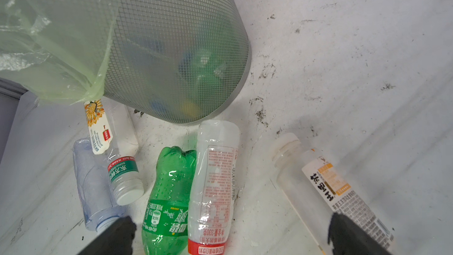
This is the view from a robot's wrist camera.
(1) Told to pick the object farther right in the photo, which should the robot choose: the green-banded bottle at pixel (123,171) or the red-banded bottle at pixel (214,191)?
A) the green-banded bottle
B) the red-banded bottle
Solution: B
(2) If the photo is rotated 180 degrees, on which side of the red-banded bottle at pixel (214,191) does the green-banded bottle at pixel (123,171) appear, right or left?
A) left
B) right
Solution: B
